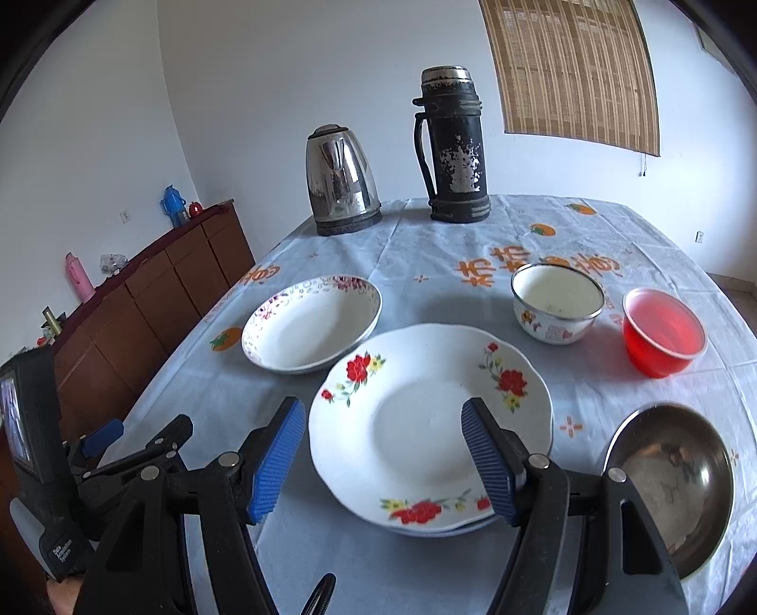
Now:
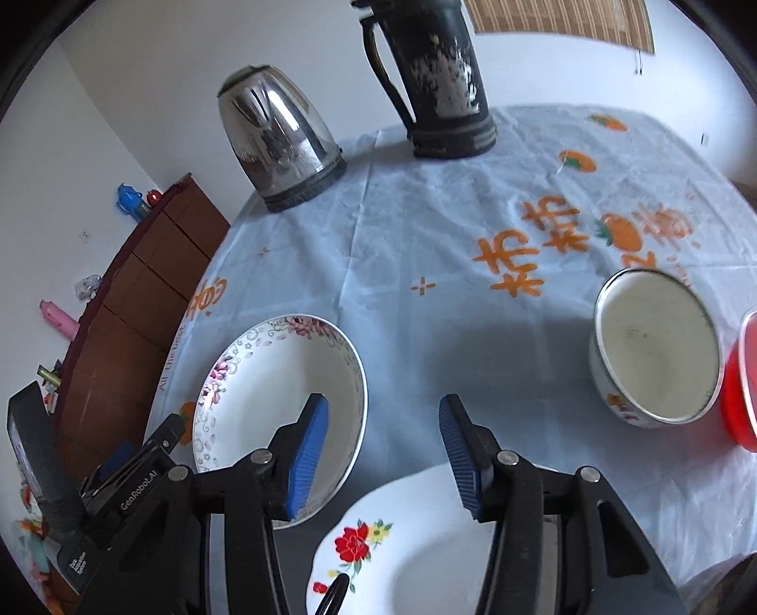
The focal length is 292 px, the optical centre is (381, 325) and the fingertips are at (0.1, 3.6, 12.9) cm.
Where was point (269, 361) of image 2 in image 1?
[313, 303]
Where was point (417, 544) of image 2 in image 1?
[399, 383]
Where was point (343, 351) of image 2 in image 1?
[369, 293]
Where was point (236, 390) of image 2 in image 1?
[283, 316]
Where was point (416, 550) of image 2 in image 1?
[398, 387]
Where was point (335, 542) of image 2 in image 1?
[346, 363]
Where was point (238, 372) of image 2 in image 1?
[289, 305]
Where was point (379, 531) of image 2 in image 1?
[376, 363]
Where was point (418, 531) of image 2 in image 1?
[401, 373]
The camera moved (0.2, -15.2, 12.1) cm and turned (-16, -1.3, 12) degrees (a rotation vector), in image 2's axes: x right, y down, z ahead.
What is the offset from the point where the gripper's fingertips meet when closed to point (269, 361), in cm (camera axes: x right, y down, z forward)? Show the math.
Match in image 1: (313, 303)
Lens distortion: small
Without the rotation = (313, 303) rotated by (16, 1.3, -12) degrees = (304, 233)
Disparity in y = 233 - 361 = -128 px
Pixels from centre = 233 - 325 = -92 px
Depth = (focal length * move down - pixels from centre * move ahead) / disparity = (292 * (-15.2) - (-92) * 12.1) / (-128) = (-4438.4 - (-1113.2)) / (-128) = -3325.2 / (-128) = 26.0 cm
Right of the camera ≈ -10.5 cm
Down from the camera ≈ 3.4 cm
Offset = (right, down, depth) - fingertips = (-10.5, 3.4, 26.0) - (0.1, 3.6, 12.9) = (-10.6, -0.2, 13.1) cm
Between the fingers? no
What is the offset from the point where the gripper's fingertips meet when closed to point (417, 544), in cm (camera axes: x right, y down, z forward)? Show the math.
Match in image 1: (399, 383)
Lens distortion: too large to triangulate
Depth by eye ≈ 13.4 cm
Right of the camera ≈ 2.1 cm
Down from the camera ≈ 12.8 cm
Offset = (right, down, depth) - fingertips = (2.1, 12.8, 13.4) - (0.1, 3.6, 12.9) = (2.0, 9.2, 0.5) cm
Between the fingers? no
